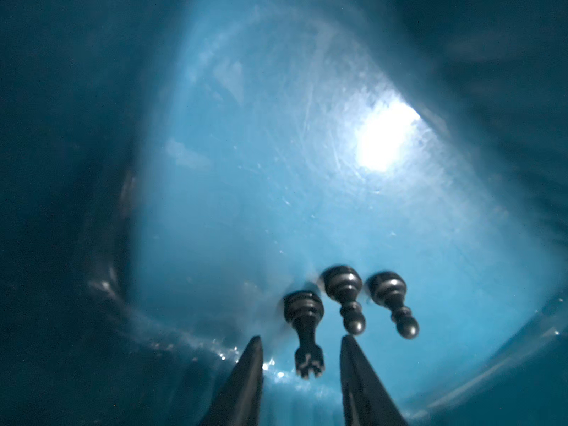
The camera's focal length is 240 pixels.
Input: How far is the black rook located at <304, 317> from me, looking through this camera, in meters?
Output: About 0.098 m.
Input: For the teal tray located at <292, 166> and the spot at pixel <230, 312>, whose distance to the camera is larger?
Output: The spot at pixel <230, 312>.
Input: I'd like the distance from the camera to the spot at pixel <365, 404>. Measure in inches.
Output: About 2.4 in.
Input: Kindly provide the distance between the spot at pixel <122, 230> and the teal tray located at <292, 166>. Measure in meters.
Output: About 0.063 m.
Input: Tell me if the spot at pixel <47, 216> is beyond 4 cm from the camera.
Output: Yes.
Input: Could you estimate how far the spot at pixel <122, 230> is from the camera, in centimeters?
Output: About 8.8 cm.
